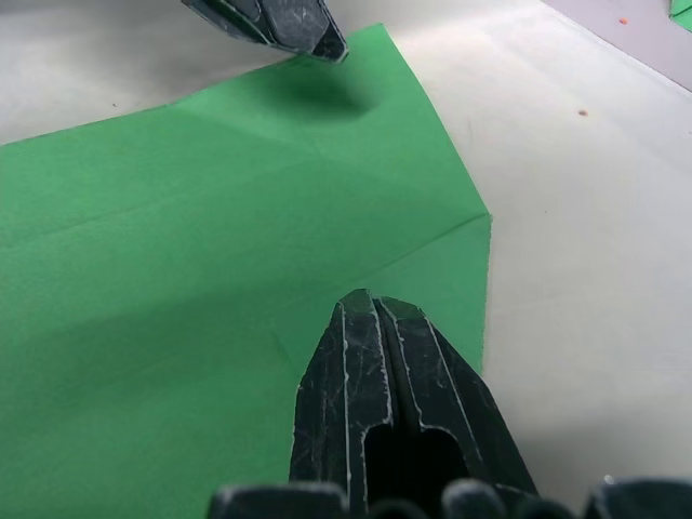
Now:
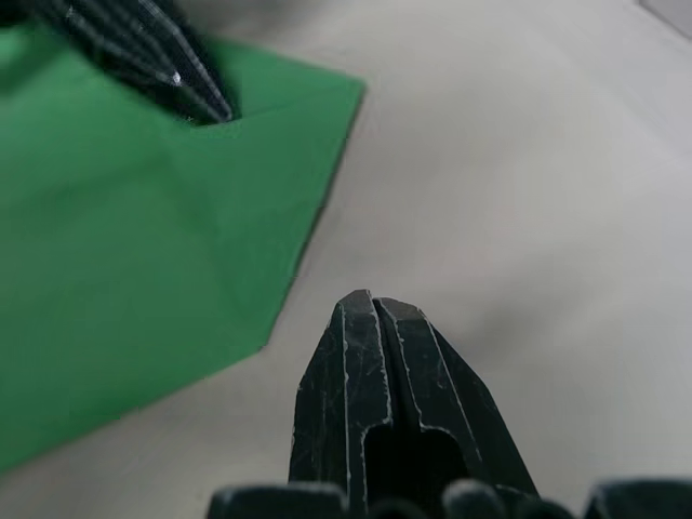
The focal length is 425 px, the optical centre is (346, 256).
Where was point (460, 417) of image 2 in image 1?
on the gripper
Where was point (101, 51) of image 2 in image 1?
moved
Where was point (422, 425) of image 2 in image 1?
on the gripper
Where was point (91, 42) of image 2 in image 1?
moved
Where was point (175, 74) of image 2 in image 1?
moved
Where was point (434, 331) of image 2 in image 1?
on the gripper
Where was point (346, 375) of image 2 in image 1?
on the gripper
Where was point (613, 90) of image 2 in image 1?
out of view
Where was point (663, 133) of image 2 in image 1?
out of view
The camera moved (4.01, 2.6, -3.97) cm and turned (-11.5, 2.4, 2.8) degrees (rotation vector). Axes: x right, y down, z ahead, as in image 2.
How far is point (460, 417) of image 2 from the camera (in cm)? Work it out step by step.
Same point in image 1: it moves with the camera, so can't triangulate
Estimated depth ≈ 5.9 cm
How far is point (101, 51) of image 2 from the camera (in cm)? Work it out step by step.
Same point in image 1: it moved, so can't triangulate
Estimated depth ≈ 12.3 cm
